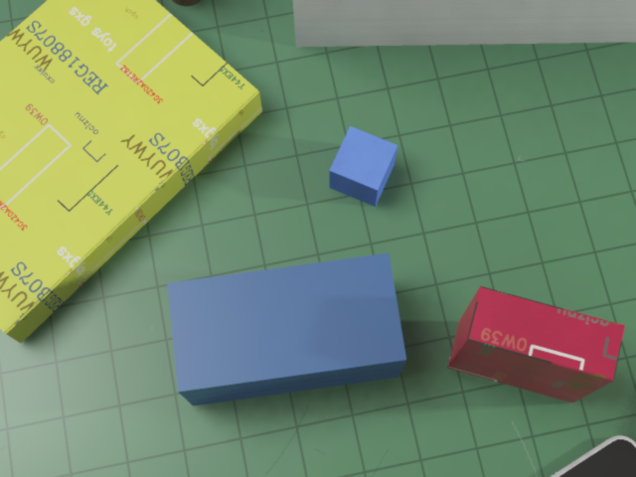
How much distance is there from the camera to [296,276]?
51.7 cm

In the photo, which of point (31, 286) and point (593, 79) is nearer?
point (31, 286)

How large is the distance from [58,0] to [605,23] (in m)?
0.33

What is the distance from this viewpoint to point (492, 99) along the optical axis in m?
0.61

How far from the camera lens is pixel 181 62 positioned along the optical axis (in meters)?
0.58

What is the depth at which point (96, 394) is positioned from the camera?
558 mm

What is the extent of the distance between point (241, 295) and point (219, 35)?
19.1cm

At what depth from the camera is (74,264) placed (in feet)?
1.80

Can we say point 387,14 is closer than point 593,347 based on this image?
No

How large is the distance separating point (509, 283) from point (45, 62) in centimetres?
30.1

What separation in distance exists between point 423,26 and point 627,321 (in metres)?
0.21

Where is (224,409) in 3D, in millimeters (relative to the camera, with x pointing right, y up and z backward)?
(-52, -96, -555)

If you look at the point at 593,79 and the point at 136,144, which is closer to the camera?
the point at 136,144

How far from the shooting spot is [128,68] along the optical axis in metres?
0.58

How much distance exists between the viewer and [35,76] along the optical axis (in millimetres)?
584

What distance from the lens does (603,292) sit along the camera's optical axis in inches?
22.50

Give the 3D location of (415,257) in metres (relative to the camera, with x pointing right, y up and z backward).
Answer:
(0.057, -0.011, -0.579)
